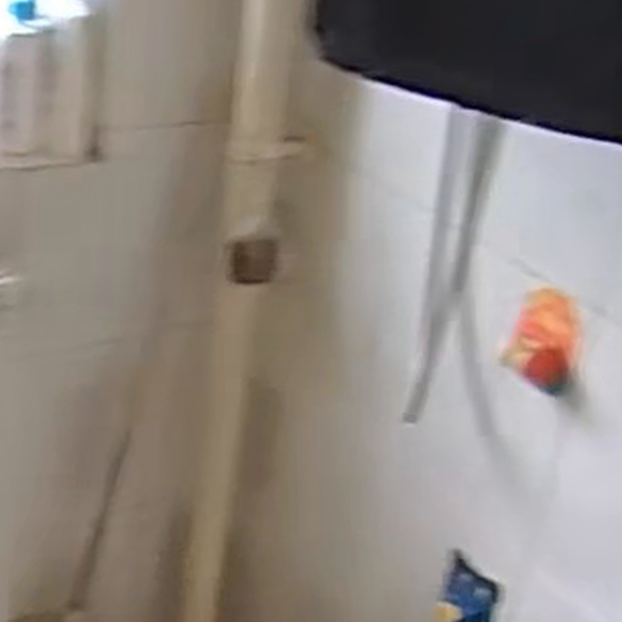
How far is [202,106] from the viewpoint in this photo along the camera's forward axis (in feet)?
4.618

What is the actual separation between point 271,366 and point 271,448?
13.1cm

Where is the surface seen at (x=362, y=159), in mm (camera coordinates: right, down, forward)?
(62, -182, 1365)

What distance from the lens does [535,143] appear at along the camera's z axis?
1.118 m

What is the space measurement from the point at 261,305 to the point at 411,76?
0.639 m

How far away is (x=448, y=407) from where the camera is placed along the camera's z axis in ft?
4.373

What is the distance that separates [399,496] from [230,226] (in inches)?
15.75

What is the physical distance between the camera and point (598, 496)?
113.4 centimetres

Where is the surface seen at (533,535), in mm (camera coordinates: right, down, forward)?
(243, 245, 1250)

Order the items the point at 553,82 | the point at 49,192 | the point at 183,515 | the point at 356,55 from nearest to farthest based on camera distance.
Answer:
the point at 553,82 < the point at 356,55 < the point at 49,192 < the point at 183,515

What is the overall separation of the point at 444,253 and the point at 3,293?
19.55 inches

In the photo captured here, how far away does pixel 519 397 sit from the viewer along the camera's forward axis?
48.11 inches

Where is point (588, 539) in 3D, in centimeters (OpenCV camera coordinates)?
(28.1, 23.2, 116.3)

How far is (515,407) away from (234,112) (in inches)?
19.77

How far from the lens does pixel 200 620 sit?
5.675 feet

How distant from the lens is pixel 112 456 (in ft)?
5.132

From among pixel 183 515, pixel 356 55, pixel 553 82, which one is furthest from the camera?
pixel 183 515

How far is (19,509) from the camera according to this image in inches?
55.13

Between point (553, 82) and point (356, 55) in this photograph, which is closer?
point (553, 82)

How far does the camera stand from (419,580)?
1441 millimetres

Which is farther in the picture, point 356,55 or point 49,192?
point 49,192

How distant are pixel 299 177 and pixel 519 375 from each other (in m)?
0.445
